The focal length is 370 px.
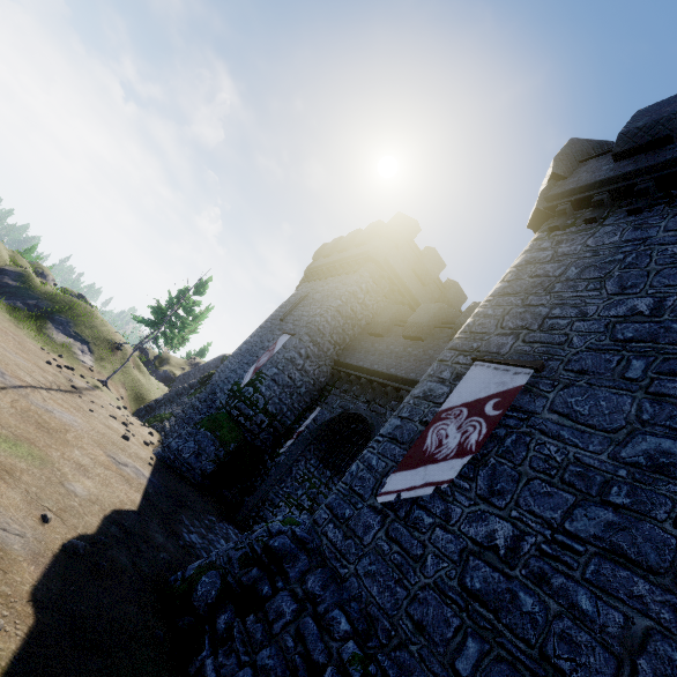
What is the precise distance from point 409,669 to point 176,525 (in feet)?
27.8

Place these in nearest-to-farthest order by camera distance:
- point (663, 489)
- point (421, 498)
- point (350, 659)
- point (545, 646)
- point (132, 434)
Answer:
point (545, 646), point (663, 489), point (350, 659), point (421, 498), point (132, 434)

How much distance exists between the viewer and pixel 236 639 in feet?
20.6

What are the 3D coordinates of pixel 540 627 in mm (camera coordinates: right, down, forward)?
(2419, 3473, 4321)

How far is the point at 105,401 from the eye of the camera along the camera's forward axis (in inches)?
718

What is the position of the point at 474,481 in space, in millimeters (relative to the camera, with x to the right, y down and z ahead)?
(2372, 2496, 6358)

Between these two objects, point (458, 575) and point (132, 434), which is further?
point (132, 434)

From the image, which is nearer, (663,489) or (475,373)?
(663,489)

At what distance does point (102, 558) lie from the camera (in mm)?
7074

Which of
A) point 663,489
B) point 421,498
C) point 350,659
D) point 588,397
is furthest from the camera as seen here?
point 421,498

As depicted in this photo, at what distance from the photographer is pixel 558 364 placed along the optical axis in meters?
7.03

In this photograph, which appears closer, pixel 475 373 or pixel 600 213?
pixel 475 373

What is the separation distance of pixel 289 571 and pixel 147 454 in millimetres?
9601

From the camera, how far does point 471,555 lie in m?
5.46

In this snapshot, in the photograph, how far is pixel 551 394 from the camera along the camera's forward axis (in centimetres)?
663

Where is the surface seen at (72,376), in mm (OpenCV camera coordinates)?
(-13139, 1884, 18451)

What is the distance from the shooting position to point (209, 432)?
1648 cm

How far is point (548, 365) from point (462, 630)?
4773mm

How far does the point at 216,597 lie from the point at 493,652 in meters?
5.26

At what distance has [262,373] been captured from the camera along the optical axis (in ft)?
61.3

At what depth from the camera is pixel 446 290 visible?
72.3 feet

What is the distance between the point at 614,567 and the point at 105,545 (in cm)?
873

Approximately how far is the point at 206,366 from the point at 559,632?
145 feet
